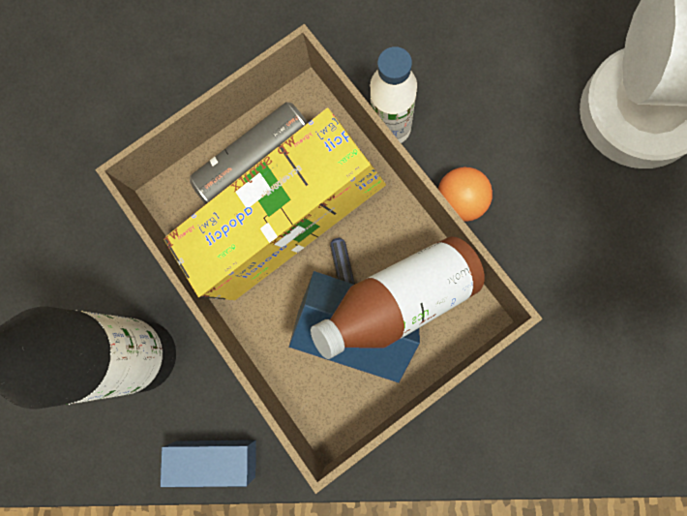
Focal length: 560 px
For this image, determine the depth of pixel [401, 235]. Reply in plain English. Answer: Estimated at 61.4 centimetres.
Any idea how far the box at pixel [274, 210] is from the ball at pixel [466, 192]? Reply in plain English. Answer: I'd say 19.3 centimetres.
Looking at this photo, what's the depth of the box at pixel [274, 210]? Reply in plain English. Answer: Roughly 52.6 centimetres.
